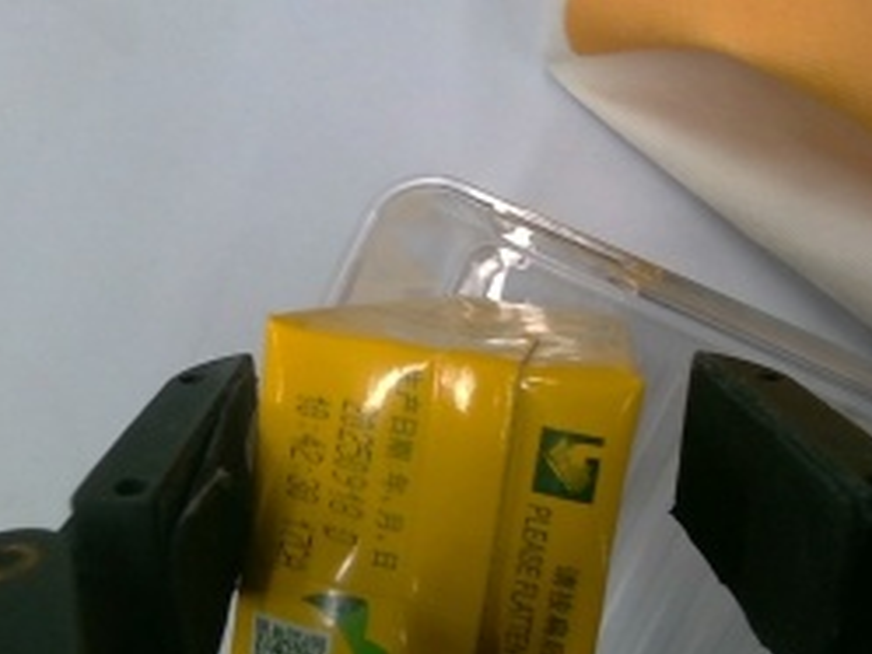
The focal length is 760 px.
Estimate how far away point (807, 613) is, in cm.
7.5
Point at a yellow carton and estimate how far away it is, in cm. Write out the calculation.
Location: (446, 403)
Endpoints: (256, 528), (604, 567)
Size in pixels = sqrt((604 - 256)**2 + (567 - 528)**2) = 350 px
Actual size ~ 3.5 cm
Depth = focal length * actual size / size in pixels = 760 * 3.5 / 350 = 7.6 cm
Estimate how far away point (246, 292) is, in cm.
20.5
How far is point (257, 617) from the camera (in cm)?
8.0
